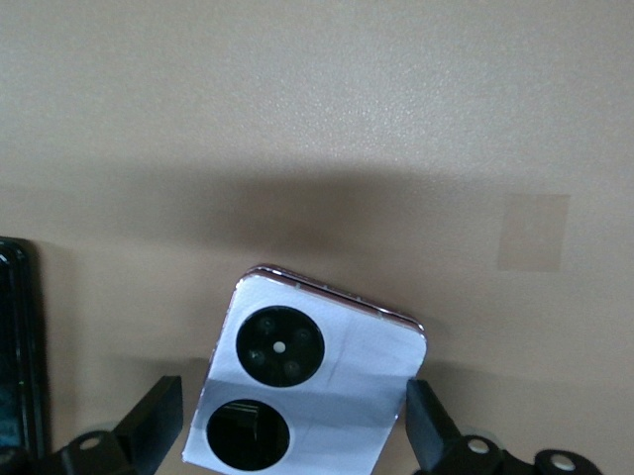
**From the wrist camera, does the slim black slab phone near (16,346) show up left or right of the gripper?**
left

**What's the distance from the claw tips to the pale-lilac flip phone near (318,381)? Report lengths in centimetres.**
2.7

